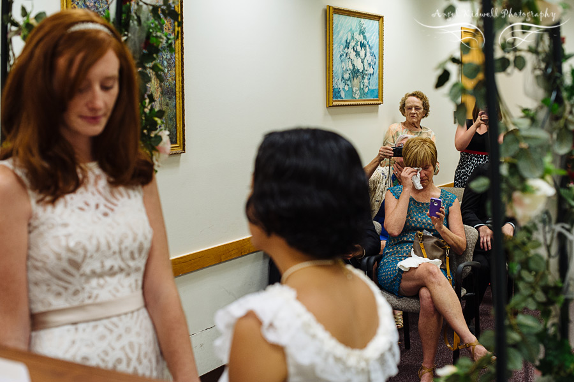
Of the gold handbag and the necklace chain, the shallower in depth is the necklace chain.
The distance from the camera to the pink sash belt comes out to 1.99 m.
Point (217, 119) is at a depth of 3.69 m.
